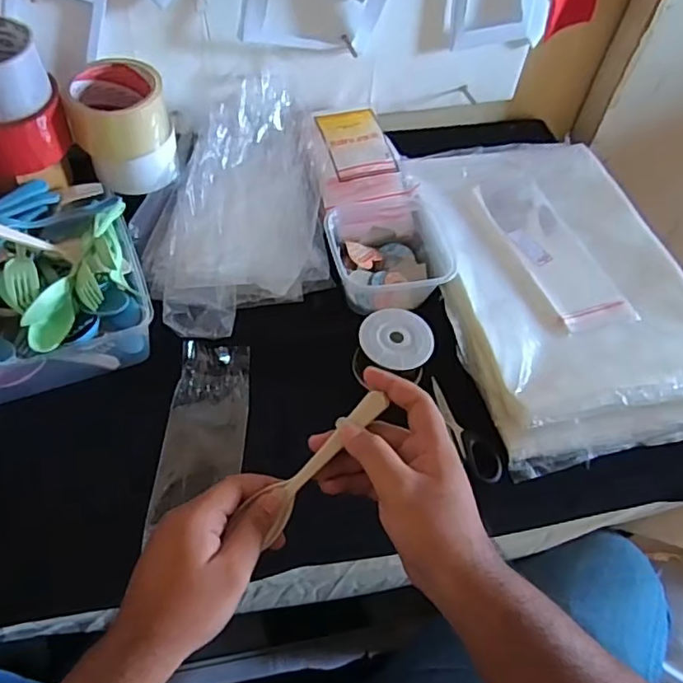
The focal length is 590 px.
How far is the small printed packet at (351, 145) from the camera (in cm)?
65.0
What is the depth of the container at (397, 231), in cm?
60.9
